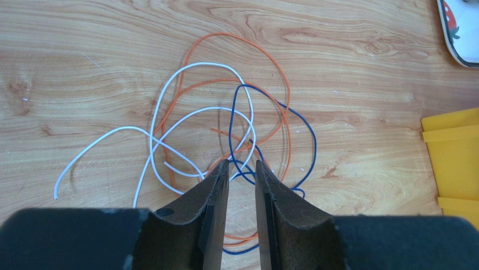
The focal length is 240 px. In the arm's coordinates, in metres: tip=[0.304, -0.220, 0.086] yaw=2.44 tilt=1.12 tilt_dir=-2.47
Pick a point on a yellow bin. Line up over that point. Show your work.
Yellow bin: at (451, 128)
Going straight down, the gripper lands at: (210, 174)
Offset right in the picture ≈ 0.291 m
Offset up in the picture ≈ 0.061 m
Picture right, in the arm's axes = (cos(yaw), sin(yaw)) = (cos(2.44), sin(2.44)) = (-0.764, 0.645)
Picture up, in the arm's axes = (-sin(yaw), cos(yaw)) = (-0.645, -0.764)
Move = offset right × picture right + offset up × picture up = 0.291 × (-0.764, 0.645) + 0.061 × (-0.645, -0.764) = (-0.262, 0.141) m
New position = tip + move = (0.304, -0.220) + (-0.262, 0.141) = (0.042, -0.079) m
Distance to move = √((-0.262)² + 0.141²) = 0.298 m
Already lined up (within 0.02 m)? 0.298 ≥ 0.02, so no
